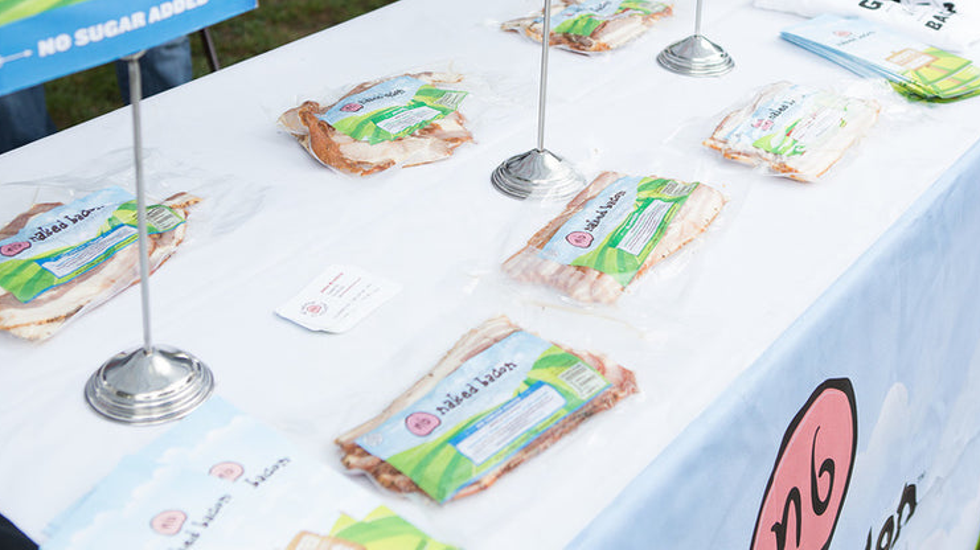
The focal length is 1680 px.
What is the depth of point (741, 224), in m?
1.353
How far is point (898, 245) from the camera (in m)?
1.347
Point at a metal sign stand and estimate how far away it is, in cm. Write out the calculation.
Pixel: (151, 362)
Endpoints: (135, 53), (151, 421)
Apparent size = √((151 - 135)² + (421 - 53)²) = 368 px
Physical size ≈ 25.6 cm
Depth = focal length × physical size / apparent size = 1680 × 25.6 / 368 = 116.9 cm
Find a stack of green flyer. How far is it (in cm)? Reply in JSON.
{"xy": [892, 58], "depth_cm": 158.9}
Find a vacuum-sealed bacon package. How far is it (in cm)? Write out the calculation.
Pixel: (482, 411)
Endpoints: (347, 467), (611, 361)
Apparent size = √((611 - 347)² + (467 - 361)²) = 284 px
Physical size ≈ 19.6 cm
Depth = focal length × physical size / apparent size = 1680 × 19.6 / 284 = 115.9 cm
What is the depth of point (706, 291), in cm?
127.8
